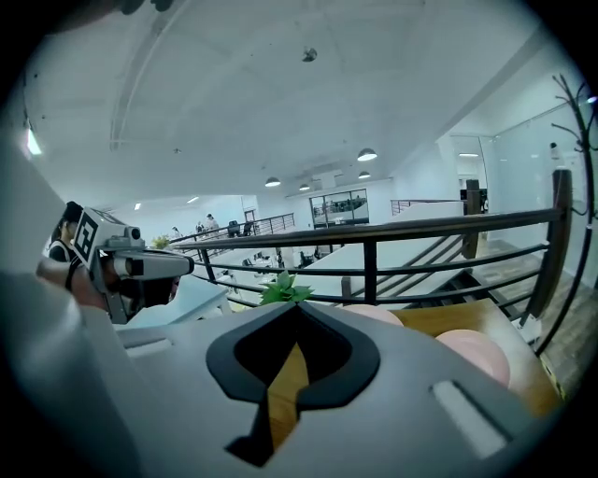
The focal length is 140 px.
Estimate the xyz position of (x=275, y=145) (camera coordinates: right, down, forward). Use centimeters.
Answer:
(-77.9, -265.7, 379.8)

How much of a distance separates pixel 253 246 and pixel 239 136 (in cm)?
362.9

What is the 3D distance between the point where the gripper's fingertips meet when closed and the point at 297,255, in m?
8.021

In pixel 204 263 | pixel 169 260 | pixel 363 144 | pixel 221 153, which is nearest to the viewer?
pixel 169 260

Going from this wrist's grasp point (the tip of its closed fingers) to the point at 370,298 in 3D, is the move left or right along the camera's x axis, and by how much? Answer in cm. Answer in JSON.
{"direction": "right", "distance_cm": 37.2}

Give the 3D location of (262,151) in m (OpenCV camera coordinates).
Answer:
(-1.220, -2.569, 3.979)

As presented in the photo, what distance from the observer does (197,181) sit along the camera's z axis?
12.260ft

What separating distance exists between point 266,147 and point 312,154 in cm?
172.6

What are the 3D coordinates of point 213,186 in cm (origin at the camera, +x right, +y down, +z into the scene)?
(-308.9, -168.3, 439.4)

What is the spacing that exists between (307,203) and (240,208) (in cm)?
348.2

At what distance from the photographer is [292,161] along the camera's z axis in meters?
4.954

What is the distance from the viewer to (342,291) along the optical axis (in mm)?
2163

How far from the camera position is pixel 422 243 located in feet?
5.377

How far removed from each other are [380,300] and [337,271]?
0.282 metres

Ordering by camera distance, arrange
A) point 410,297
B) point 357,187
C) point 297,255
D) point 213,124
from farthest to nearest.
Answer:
point 297,255 > point 357,187 > point 213,124 > point 410,297

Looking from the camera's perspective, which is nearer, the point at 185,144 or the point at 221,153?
the point at 185,144

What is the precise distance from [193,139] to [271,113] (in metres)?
1.986

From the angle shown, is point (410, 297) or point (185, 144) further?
point (185, 144)

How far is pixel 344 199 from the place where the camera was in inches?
268.52

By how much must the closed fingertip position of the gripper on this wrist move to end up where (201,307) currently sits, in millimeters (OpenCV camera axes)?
(-533, 347, 516)

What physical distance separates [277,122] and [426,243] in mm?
3903

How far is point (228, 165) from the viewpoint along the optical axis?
4.101 meters

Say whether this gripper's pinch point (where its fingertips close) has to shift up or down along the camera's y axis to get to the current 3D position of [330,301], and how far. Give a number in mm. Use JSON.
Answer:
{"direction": "down", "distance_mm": 336}

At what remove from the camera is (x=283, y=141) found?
3.715m

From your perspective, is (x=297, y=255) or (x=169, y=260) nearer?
(x=169, y=260)

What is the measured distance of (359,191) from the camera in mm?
6483

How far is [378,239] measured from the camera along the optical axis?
23.09 inches
